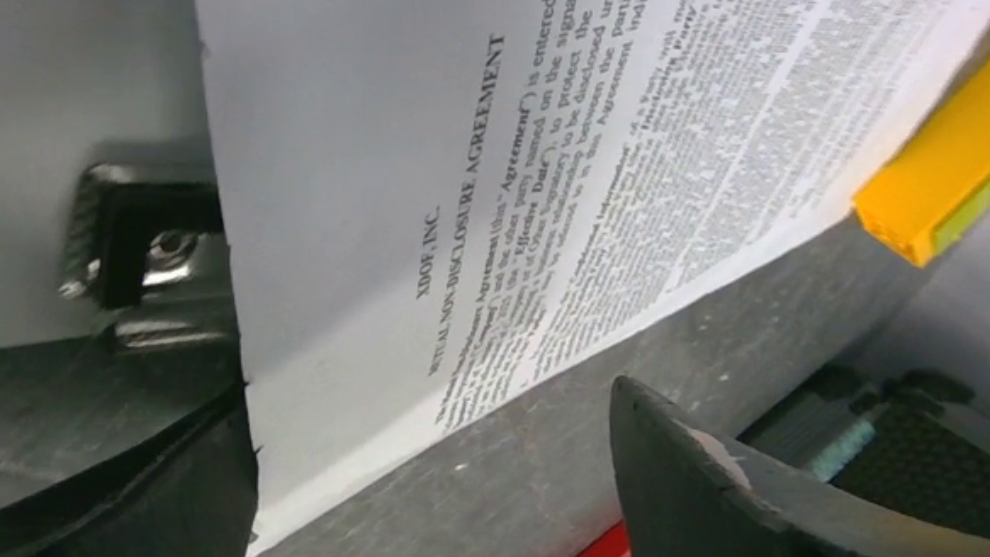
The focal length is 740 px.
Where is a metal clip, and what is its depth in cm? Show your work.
Position in the image: (146, 250)
Endpoints: (63, 264), (227, 245)
Apparent size = √((227 − 63)² + (264 − 245)²) = 165 px
True size ≈ 2.2 cm
Distance = focal length × true size / apparent size = 740 × 2.2 / 165 = 9.9 cm
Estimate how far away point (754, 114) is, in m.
0.194
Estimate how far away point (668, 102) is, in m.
0.161
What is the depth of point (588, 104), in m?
0.142
